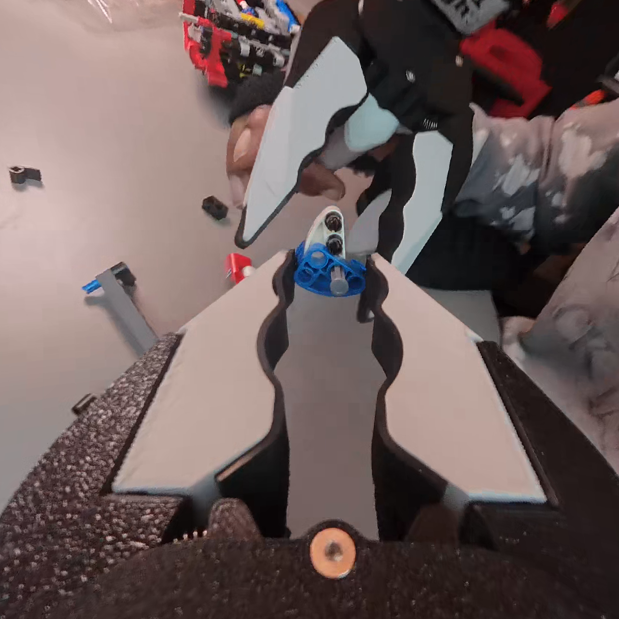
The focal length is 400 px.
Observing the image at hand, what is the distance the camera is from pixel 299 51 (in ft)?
0.513

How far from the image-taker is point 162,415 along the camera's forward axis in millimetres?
77

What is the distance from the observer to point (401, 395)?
0.079m

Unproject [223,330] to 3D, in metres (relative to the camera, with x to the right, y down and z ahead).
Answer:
(-0.020, 0.005, 0.098)

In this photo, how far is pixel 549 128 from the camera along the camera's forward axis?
0.355 meters

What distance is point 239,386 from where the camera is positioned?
0.272ft

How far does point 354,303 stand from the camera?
0.934 ft

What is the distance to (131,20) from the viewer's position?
17.07 inches

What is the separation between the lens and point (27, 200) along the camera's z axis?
24.0 centimetres

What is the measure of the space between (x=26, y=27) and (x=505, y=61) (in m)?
0.935

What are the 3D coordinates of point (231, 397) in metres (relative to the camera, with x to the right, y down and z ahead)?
(-0.015, 0.017, 0.080)

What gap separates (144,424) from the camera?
7.6 cm

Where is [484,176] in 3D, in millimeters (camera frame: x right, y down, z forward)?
(159, -121, 344)

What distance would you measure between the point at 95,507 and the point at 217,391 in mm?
27
